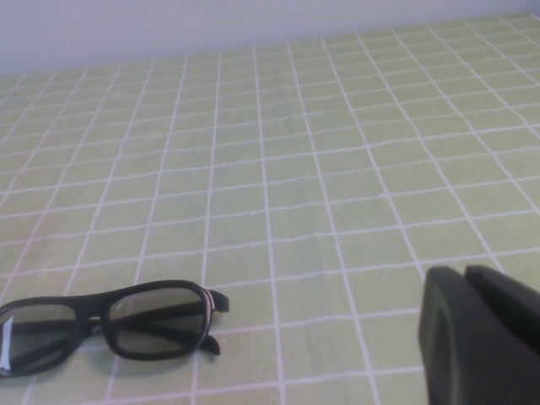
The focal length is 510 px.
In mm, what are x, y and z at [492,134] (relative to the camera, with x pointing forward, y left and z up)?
(491, -213, 75)

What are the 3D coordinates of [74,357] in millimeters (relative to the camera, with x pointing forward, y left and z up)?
(330, 124, -92)

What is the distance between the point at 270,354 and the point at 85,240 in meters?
0.20

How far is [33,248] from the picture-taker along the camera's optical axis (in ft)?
1.40

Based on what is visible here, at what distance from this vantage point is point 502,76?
59.1 cm

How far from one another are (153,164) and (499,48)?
0.47 meters

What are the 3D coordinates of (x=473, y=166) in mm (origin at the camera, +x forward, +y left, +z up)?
(451, -180, 41)

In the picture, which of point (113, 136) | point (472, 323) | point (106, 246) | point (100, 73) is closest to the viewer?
point (472, 323)

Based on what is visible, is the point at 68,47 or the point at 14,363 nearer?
the point at 14,363

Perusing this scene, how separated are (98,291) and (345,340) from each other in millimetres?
182

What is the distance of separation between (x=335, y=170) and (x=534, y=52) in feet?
1.15

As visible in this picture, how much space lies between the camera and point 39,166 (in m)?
0.54

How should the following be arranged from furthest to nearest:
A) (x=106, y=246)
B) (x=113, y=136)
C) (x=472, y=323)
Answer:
(x=113, y=136) > (x=106, y=246) > (x=472, y=323)

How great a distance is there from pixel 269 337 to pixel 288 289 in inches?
1.70

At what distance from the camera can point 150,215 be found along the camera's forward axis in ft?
1.46

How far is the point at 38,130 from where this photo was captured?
2.027 feet

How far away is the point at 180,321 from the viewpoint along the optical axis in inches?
13.09

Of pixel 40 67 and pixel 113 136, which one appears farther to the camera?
pixel 40 67

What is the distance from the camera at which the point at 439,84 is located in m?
0.59

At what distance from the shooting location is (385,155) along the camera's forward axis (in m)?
0.48

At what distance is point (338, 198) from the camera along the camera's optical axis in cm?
43.6

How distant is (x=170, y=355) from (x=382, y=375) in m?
0.13

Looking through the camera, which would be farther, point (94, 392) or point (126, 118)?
point (126, 118)
